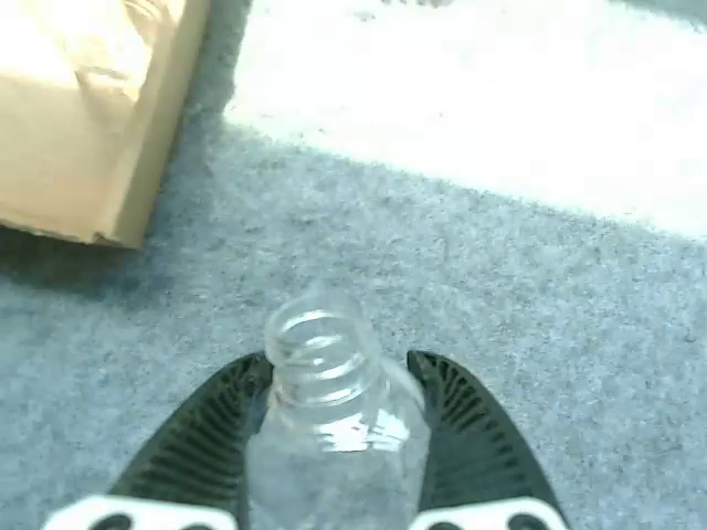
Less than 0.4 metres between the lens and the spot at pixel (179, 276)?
yes
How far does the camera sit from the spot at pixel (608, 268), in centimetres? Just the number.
21.9
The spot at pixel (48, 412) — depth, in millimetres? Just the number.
176
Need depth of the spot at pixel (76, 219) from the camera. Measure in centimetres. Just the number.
18.0
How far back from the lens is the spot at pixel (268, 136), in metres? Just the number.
0.196
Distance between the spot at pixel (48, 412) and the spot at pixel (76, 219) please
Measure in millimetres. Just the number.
69
